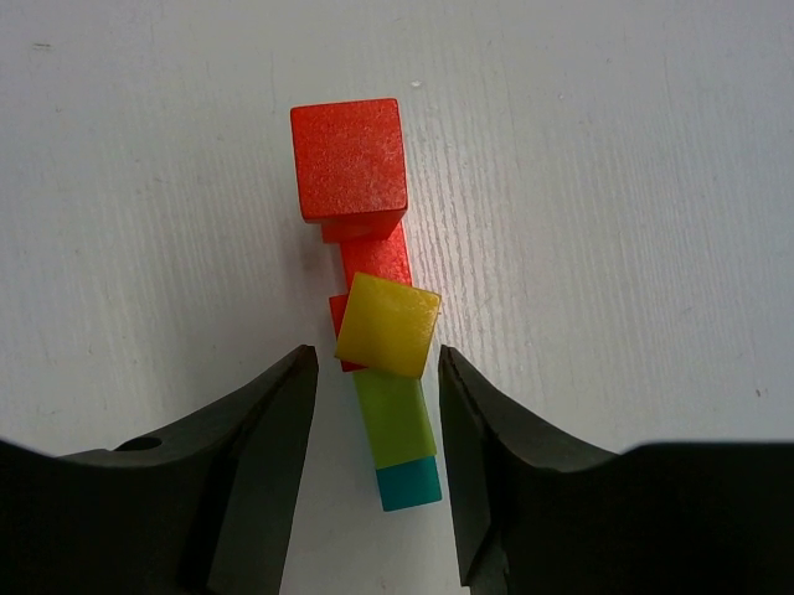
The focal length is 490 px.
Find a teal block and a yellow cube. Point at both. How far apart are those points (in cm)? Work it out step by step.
Teal block: pixel (410, 484), depth ≈ 19.8 cm
Yellow cube: pixel (390, 316), depth ≈ 13.5 cm
Offset across the image ≈ 7.0 cm
Depth offset = 19.8 - 13.5 = 6.3 cm
Distance = √(offset across the image² + depth offset²) = √(7.0² + 6.3²) = 9.4 cm
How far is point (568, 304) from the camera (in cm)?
21.4
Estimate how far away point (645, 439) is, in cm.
21.9
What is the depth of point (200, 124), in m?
0.199
